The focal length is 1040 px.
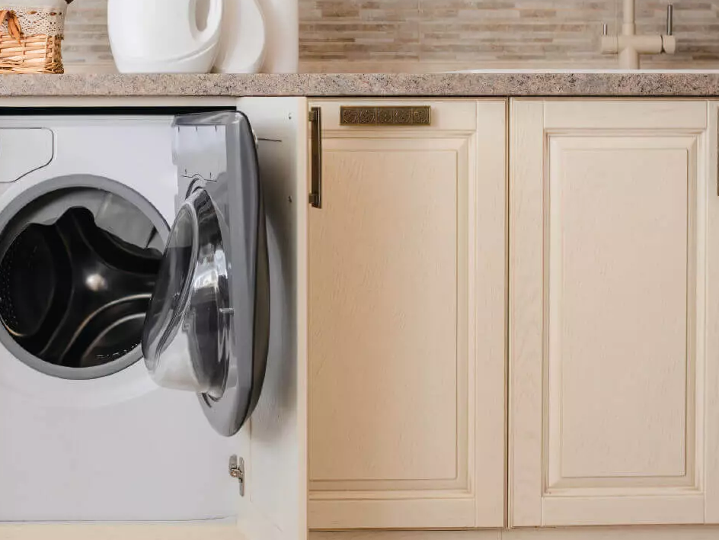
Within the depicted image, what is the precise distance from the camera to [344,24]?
2.31m

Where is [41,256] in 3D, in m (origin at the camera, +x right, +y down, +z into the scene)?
(-0.55, -0.02, 1.75)

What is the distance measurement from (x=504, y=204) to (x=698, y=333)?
398mm

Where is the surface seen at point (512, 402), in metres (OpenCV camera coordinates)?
(0.26, 0.22, 1.78)

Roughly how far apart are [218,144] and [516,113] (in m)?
0.55

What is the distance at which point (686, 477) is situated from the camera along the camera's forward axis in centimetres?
183

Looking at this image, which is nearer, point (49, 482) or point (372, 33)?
point (49, 482)

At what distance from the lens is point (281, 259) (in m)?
1.53

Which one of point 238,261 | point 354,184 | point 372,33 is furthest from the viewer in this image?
point 372,33

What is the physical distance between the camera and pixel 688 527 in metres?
1.88

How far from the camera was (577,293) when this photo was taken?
178 centimetres

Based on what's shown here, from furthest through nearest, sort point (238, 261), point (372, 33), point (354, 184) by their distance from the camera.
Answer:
point (372, 33), point (354, 184), point (238, 261)

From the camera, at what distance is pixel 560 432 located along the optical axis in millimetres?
1799

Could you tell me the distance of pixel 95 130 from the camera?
67.6 inches

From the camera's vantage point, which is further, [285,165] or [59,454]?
[59,454]

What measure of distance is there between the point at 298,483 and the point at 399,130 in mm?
613

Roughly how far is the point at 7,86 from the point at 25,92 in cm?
3

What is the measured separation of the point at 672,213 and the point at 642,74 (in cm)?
24

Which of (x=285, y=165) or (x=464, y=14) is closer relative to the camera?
(x=285, y=165)

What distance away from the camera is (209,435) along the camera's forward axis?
1761 mm

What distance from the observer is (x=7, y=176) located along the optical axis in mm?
1699

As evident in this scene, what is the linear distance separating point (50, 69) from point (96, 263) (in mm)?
351

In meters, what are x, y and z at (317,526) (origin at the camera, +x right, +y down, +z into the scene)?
(-0.07, 0.43, 1.76)
